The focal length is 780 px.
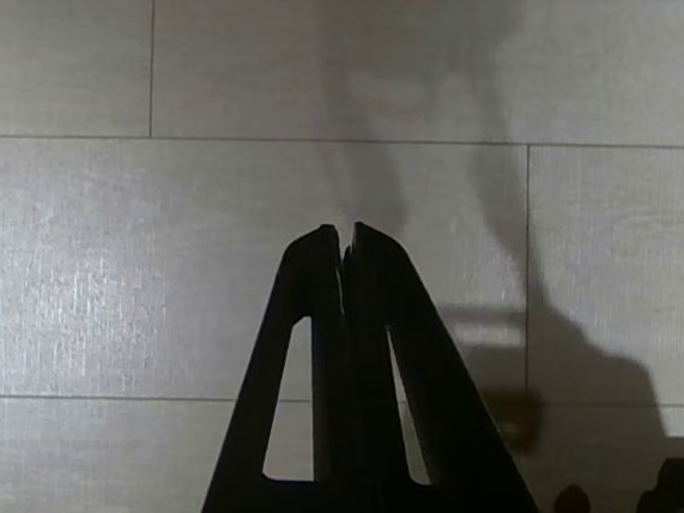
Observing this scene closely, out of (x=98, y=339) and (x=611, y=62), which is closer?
(x=98, y=339)

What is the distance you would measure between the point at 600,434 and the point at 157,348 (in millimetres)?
340

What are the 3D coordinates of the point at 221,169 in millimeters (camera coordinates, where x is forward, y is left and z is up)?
(593, 93, 66)

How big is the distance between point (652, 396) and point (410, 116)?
0.28m

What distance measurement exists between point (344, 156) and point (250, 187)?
7.5 centimetres

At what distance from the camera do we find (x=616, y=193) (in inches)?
24.24

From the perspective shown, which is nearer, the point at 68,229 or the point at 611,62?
the point at 68,229

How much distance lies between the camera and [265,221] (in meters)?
0.59

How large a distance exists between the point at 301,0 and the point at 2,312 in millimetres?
329

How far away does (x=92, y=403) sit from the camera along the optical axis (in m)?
0.57

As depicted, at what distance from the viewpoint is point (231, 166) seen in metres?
0.59

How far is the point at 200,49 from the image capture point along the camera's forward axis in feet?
1.96

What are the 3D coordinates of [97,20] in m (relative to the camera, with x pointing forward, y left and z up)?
(0.592, 0.188, 0.181)

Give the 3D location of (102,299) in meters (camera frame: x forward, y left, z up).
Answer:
(0.579, 0.181, -0.032)

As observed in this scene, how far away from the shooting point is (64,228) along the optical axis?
58.0 centimetres

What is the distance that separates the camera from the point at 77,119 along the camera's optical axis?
586 millimetres

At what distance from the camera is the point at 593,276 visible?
24.04 inches

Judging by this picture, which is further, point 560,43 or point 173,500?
point 560,43

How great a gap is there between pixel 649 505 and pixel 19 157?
21.40 inches

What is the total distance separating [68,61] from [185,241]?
0.540 ft

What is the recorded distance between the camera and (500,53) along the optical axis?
2.017 ft
